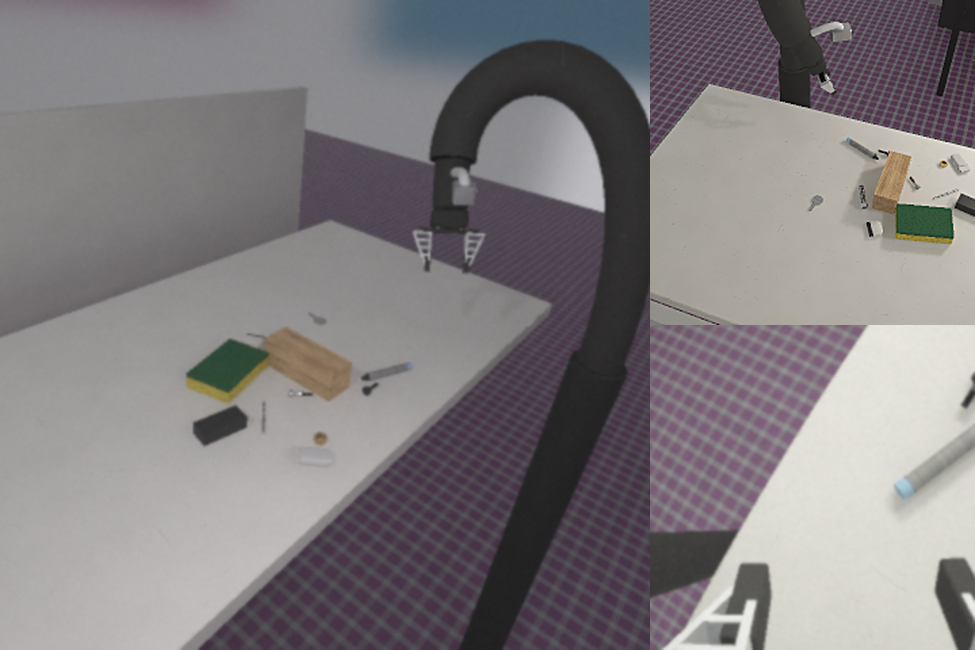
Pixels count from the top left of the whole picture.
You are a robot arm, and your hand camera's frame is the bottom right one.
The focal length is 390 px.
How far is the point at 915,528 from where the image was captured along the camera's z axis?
10.42 inches

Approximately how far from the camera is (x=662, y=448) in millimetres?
1254

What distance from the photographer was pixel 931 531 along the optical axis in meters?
0.26

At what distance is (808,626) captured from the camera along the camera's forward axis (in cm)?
26.6

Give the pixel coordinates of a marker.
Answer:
(946,457)

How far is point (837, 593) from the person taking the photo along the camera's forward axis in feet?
0.87

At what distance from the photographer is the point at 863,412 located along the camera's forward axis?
0.909ft

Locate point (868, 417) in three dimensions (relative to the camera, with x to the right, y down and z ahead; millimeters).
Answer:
(40, -50, 276)

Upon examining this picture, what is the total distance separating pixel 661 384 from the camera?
4.202ft

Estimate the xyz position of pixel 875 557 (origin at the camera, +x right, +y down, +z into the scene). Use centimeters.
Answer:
(4.4, 4.8, 26.6)

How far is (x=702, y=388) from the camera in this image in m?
1.26
